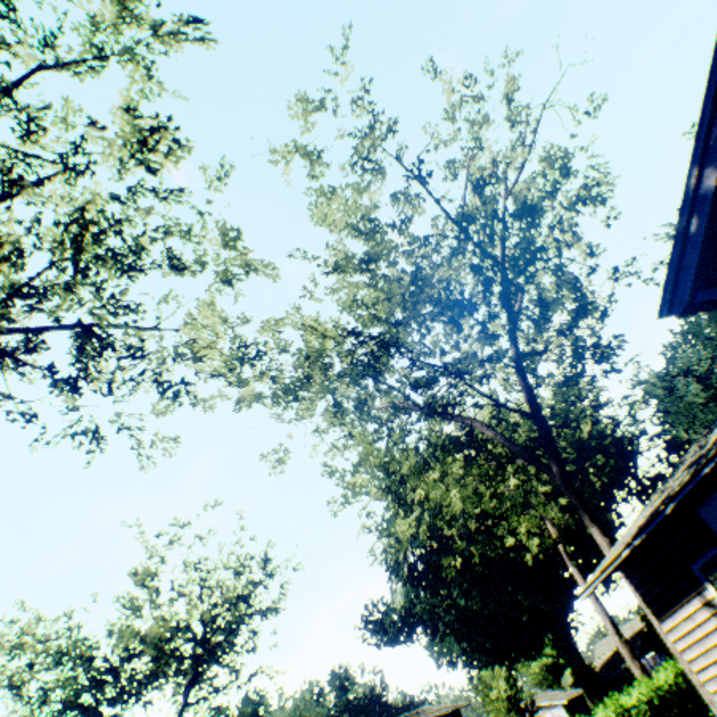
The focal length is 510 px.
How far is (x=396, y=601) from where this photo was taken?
46289mm

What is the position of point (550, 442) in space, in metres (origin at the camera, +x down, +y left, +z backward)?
(3.20, -7.37, -18.59)

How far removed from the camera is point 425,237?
18714 mm

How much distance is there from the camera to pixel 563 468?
18163mm

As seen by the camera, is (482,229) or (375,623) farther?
(375,623)

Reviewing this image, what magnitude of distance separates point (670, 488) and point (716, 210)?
9160 millimetres

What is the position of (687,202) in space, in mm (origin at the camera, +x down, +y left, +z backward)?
(-1297, -2753, -3993)

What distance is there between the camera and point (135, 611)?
4384 cm

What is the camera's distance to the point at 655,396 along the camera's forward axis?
51.7m

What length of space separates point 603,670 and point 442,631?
32242 millimetres

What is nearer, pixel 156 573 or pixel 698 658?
pixel 698 658

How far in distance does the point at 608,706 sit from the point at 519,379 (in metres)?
12.4

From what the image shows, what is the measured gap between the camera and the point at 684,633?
11.1 metres

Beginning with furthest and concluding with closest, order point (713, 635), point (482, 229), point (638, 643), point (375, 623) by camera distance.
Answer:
point (638, 643)
point (375, 623)
point (482, 229)
point (713, 635)

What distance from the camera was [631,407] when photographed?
30.5 metres

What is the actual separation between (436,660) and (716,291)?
5508 cm

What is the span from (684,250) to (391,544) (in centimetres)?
4341

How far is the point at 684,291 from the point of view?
4224 mm

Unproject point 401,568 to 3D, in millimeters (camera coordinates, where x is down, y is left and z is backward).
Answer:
(18974, -4114, -45483)

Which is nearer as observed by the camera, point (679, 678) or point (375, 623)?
point (679, 678)

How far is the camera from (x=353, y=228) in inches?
789

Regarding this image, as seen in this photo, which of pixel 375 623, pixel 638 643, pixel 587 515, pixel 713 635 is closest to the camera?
pixel 713 635

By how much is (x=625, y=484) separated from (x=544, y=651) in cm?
2484
